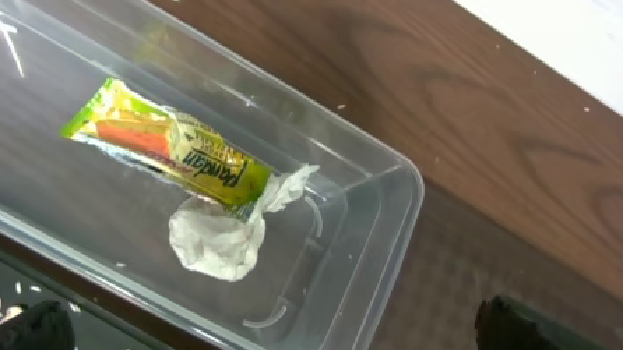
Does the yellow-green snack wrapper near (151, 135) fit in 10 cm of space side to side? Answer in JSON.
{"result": true}
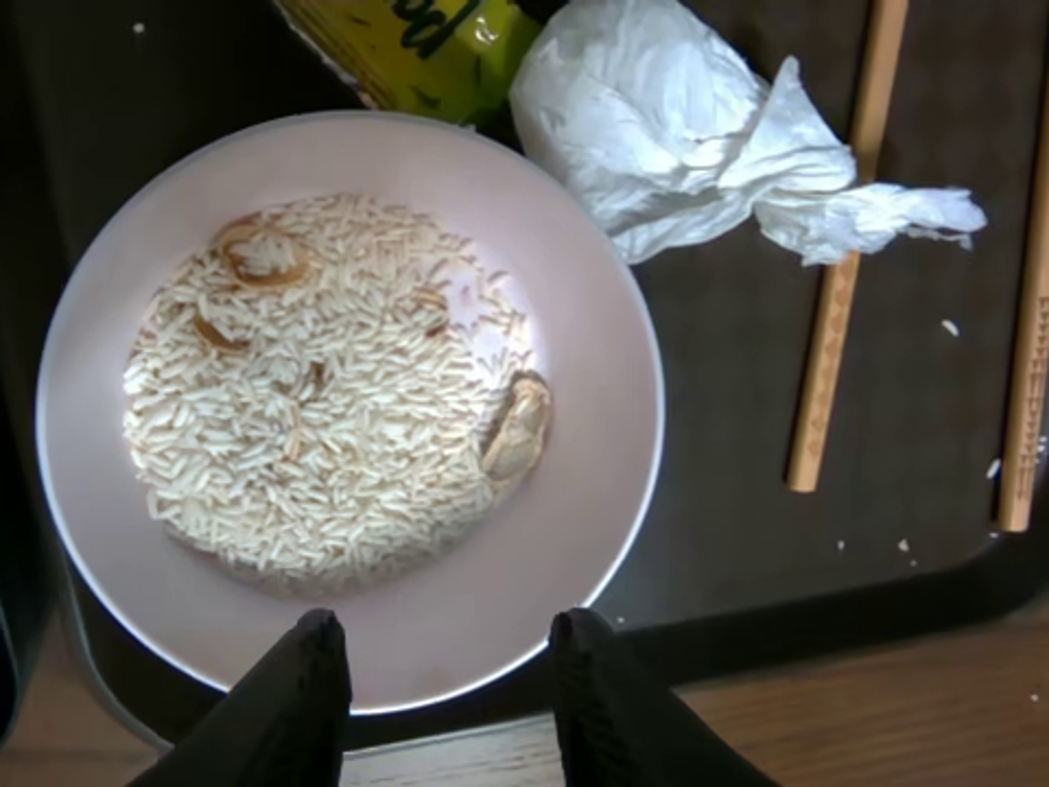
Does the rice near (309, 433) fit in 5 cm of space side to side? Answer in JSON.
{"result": false}
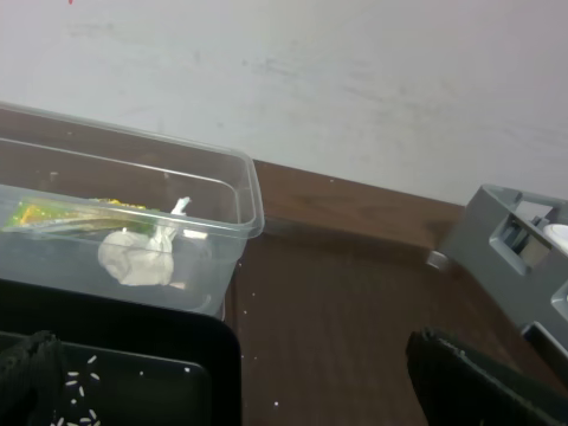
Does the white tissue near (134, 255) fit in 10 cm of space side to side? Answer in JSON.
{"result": true}
